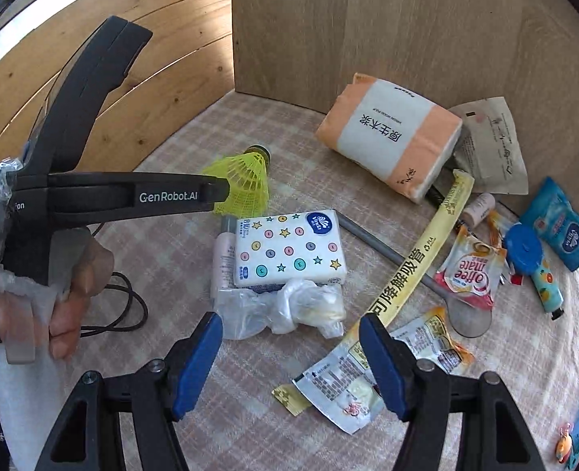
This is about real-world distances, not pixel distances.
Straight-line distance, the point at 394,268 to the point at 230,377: 14.7 cm.
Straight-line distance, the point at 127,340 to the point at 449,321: 26.5 cm.
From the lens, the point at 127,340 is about 16.9 cm away.
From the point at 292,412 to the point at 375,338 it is 9.4 cm.
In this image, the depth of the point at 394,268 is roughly 18.1 cm.
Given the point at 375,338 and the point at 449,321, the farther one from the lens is the point at 449,321.
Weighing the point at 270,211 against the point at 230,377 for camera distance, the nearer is the point at 230,377.
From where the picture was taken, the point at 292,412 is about 13.6 cm away.
